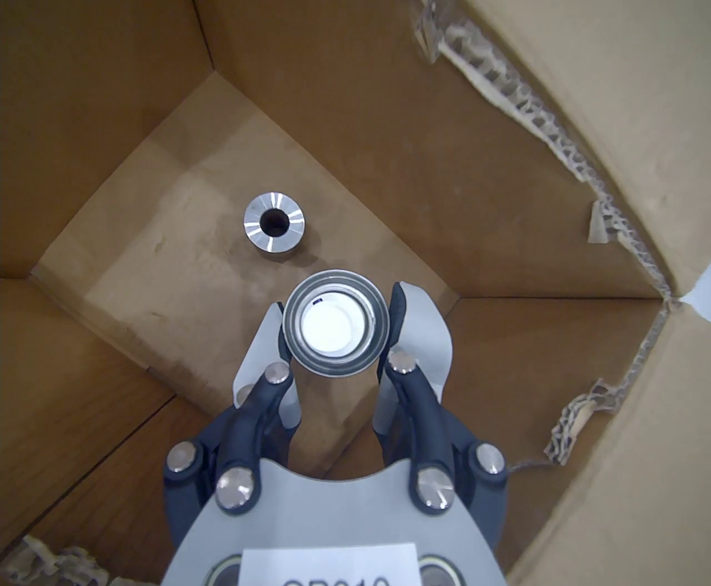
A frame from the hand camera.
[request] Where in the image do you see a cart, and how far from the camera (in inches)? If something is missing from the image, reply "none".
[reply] none
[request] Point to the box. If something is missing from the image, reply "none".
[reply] (445,139)
